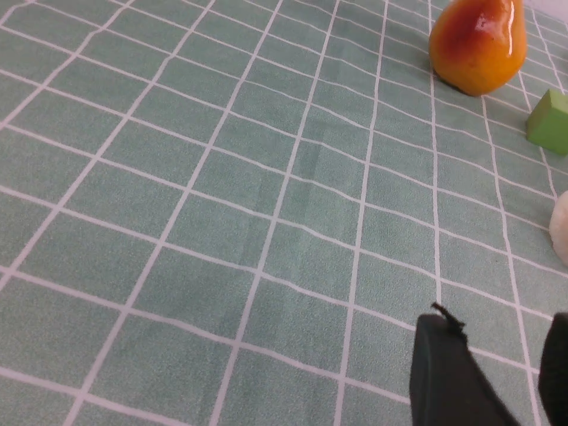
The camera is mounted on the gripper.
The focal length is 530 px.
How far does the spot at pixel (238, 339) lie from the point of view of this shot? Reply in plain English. The depth is 23.0 cm.
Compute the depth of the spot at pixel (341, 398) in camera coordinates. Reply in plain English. About 22.5 cm.
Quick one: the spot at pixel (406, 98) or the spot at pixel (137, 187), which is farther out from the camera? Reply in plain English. My answer is the spot at pixel (406, 98).
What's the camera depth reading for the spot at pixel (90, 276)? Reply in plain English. I'd say 23.0 cm.
